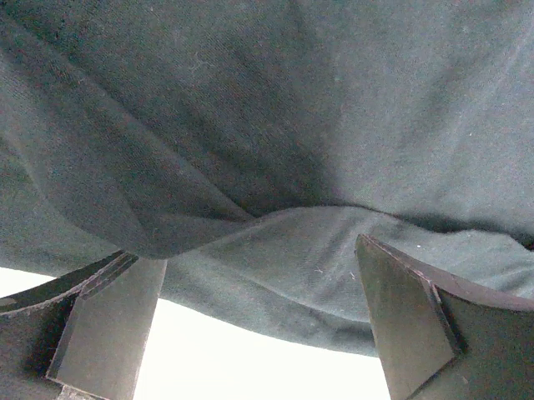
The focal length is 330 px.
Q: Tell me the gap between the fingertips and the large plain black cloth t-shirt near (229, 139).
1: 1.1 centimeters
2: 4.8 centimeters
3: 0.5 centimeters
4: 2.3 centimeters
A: 2
